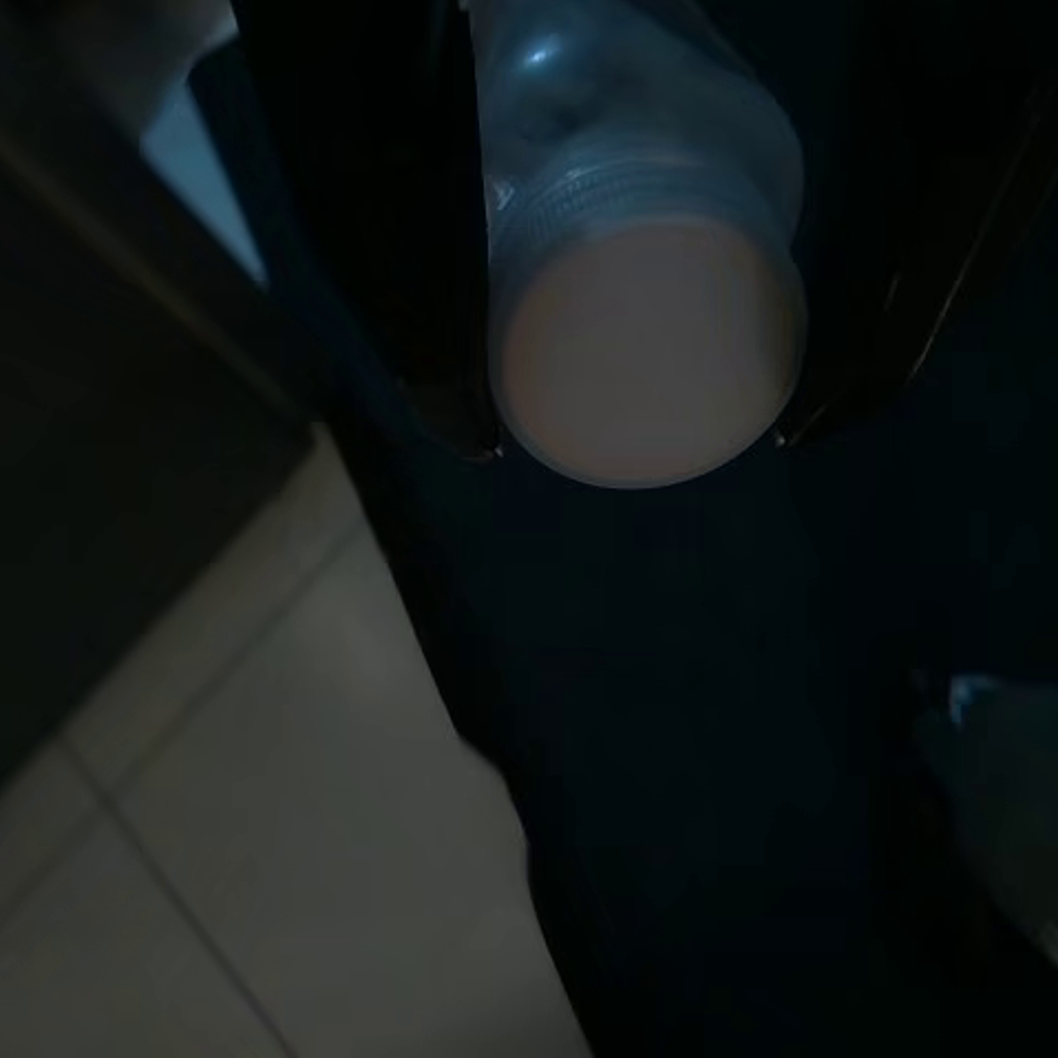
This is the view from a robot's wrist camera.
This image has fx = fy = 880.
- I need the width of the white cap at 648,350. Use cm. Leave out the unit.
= 3.1
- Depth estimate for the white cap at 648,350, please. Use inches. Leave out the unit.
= 3.3
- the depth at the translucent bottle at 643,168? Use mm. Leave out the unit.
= 74
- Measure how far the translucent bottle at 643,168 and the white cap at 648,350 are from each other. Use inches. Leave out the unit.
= 0.6
